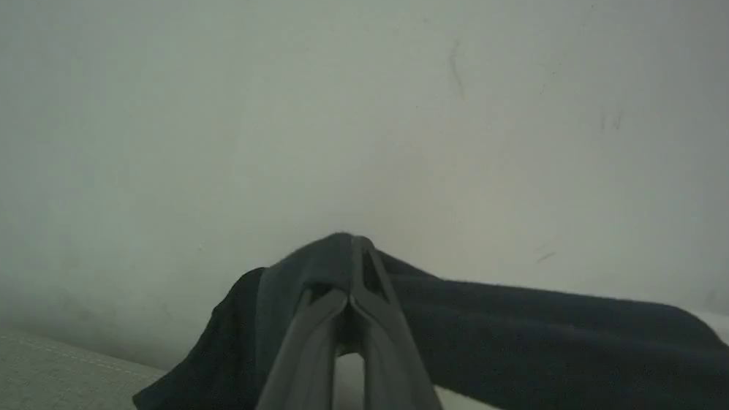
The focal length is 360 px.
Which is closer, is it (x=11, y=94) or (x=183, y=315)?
(x=11, y=94)

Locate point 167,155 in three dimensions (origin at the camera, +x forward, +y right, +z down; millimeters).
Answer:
(255, -141, -36)

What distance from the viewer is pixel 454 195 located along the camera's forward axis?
239 mm

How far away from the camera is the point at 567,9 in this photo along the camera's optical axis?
0.248m

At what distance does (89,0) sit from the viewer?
0.208m

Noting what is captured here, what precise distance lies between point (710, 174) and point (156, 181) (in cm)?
45.0

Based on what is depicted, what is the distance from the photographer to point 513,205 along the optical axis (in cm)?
23.7

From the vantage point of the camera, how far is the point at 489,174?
0.229m

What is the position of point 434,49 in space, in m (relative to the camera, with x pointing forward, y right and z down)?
(0.197, 0.038, -0.086)

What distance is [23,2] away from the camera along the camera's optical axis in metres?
0.213

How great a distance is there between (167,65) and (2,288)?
0.343 m

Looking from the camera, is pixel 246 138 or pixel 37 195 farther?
pixel 37 195

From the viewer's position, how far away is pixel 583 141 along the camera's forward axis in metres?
0.210

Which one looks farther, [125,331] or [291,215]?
[125,331]

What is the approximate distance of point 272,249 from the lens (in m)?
0.284

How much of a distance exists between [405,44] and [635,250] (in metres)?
0.204

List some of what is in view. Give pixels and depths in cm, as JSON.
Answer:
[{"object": "pale scuffed wall", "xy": [363, 88], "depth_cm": 21.3}]

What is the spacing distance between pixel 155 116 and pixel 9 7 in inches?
4.48
